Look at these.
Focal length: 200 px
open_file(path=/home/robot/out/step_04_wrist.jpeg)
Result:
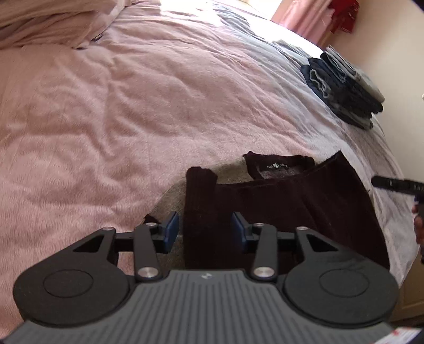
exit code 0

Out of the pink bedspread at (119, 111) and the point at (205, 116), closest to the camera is the pink bedspread at (119, 111).
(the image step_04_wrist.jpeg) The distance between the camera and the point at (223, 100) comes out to 0.345m.
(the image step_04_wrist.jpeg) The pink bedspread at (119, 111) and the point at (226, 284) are 0.279m apart.
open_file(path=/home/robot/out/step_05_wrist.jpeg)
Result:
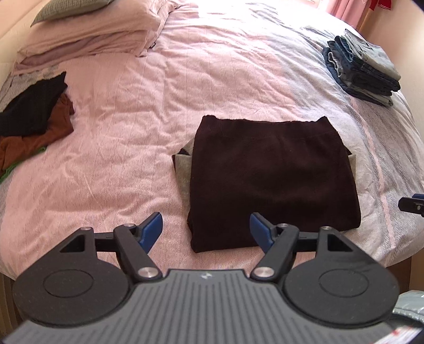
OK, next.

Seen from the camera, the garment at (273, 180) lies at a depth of 0.369m.
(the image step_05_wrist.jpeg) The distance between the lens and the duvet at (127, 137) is 0.431m.
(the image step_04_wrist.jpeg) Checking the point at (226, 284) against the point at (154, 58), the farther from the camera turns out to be the point at (154, 58).
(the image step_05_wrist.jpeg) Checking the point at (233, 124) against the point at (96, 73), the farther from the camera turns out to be the point at (96, 73).
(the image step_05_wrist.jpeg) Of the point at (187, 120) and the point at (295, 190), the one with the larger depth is the point at (187, 120).
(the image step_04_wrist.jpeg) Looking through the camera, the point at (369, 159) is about 0.465m away.
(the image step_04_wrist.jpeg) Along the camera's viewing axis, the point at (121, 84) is 0.291m out.
